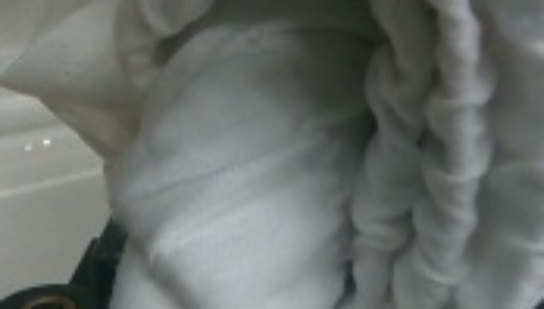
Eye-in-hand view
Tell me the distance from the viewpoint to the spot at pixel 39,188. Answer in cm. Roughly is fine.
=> About 28 centimetres.
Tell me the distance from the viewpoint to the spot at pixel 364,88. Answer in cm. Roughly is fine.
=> About 7 centimetres.
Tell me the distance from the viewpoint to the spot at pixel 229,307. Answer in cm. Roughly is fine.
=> About 7 centimetres.
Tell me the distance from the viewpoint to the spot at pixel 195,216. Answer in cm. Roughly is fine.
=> About 7 centimetres.
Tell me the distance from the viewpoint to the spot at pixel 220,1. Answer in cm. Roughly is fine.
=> About 7 centimetres.
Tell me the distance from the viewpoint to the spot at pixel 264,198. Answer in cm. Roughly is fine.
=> About 7 centimetres.
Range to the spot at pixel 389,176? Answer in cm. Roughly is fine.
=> About 7 centimetres.
